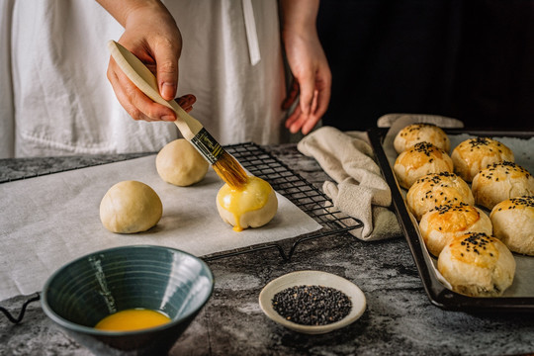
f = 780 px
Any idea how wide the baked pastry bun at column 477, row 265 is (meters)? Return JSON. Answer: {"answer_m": 0.063}
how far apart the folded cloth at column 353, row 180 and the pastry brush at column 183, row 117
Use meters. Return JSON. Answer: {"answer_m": 0.224}
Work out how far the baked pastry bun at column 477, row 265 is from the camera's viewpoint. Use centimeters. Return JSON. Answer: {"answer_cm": 63.1}
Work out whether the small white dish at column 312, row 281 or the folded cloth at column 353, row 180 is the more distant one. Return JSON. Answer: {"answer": "folded cloth"}
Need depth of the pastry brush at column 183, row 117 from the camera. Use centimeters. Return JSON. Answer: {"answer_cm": 71.6}
